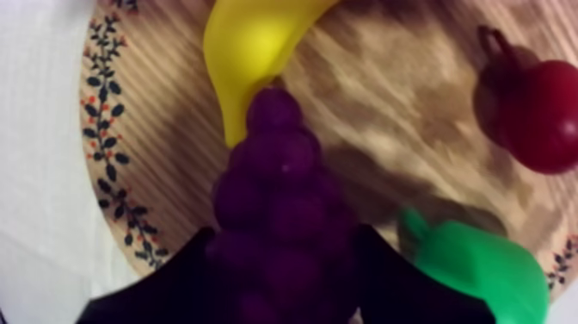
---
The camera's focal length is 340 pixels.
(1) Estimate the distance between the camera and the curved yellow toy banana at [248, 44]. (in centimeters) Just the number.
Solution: 9.8
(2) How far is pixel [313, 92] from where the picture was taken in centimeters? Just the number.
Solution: 12.9
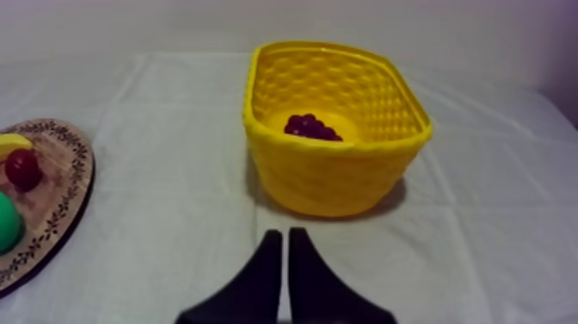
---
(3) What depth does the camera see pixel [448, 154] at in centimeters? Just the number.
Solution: 44.4
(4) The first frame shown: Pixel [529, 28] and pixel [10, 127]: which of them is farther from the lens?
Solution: pixel [10, 127]
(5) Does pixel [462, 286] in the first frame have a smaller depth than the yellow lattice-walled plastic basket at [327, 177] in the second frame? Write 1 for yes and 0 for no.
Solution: 1
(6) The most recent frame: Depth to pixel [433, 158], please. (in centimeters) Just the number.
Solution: 43.3
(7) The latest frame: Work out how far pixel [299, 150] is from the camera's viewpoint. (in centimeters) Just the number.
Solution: 26.6
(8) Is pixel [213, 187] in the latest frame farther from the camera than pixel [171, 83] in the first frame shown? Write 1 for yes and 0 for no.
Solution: 1
